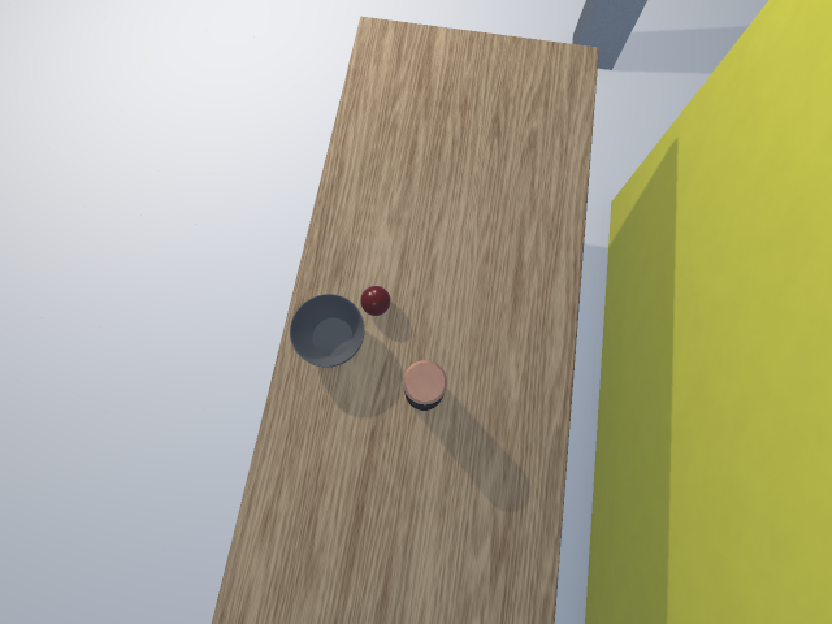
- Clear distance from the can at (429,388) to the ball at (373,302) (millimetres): 117
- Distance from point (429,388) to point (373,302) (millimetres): 193
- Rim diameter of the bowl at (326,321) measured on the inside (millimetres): 120
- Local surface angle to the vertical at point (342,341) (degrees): 89
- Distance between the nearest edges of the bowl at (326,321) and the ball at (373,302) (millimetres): 15
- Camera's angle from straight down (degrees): 16
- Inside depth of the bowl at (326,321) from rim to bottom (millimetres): 56
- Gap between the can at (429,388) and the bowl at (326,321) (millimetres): 91
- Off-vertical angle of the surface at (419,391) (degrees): 88
